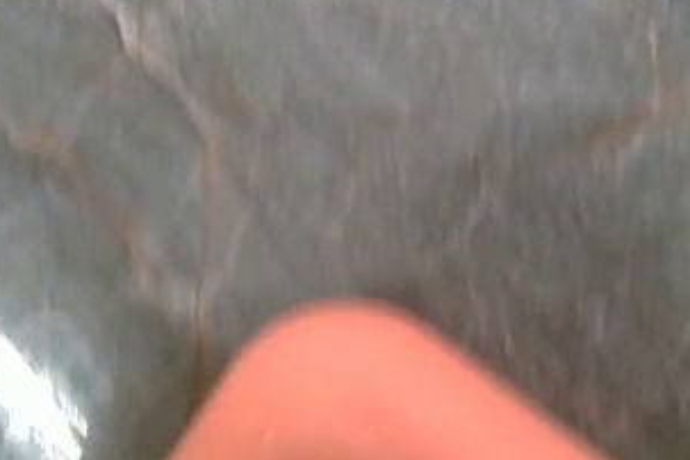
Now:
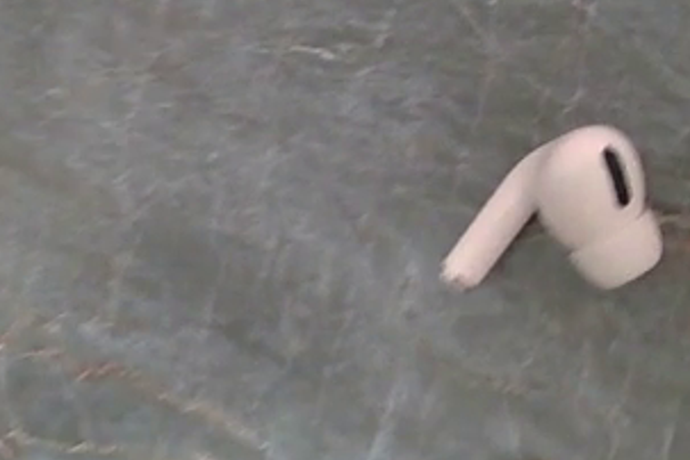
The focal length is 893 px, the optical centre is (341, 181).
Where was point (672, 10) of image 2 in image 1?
out of view
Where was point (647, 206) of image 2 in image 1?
out of view
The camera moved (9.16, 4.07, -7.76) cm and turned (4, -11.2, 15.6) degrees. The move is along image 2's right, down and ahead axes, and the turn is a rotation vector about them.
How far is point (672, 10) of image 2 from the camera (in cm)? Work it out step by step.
In image 1: out of view, so can't triangulate
Estimated depth ≈ 12.7 cm
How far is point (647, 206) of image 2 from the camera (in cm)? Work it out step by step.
In image 1: out of view, so can't triangulate
Estimated depth ≈ 12.8 cm
